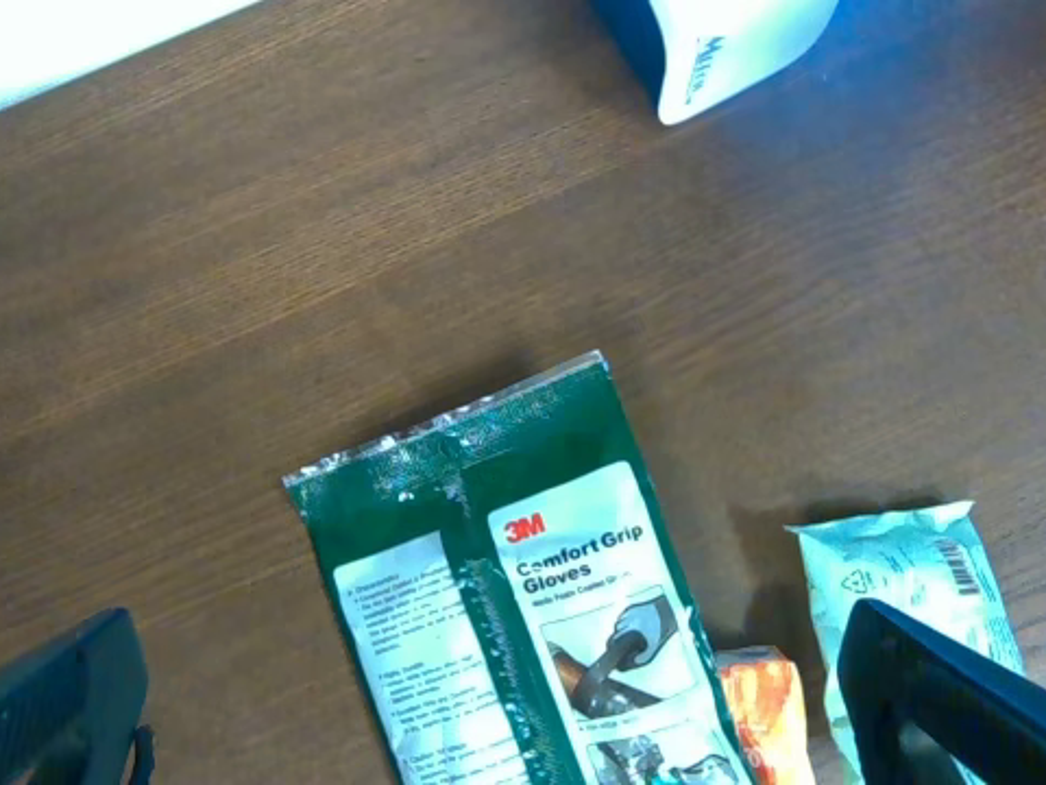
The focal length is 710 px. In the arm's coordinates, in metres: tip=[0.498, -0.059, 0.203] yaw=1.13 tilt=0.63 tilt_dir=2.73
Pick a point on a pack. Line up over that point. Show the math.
Pack: pixel (521, 624)
Going straight down, the gripper lands at: (501, 560)
Offset right in the image ≈ 0.008 m
Offset up in the image ≈ -0.025 m
Image right, in the arm's axes = (cos(yaw), sin(yaw)) = (cos(1.13), sin(1.13)) = (0.427, 0.904)
Image up, in the arm's axes = (-sin(yaw), cos(yaw)) = (-0.904, 0.427)
Move = offset right · image right + offset up · image up = 0.008 · (0.427, 0.904) + (-0.025) · (-0.904, 0.427) = (0.026, -0.003) m
Goal = tip + move = (0.498, -0.059) + (0.026, -0.003) = (0.524, -0.062) m
Length of the move = √(0.026² + (-0.003)²) = 0.026 m
Lined up already (within 0.02 m)? 0.026 ≥ 0.02, so no
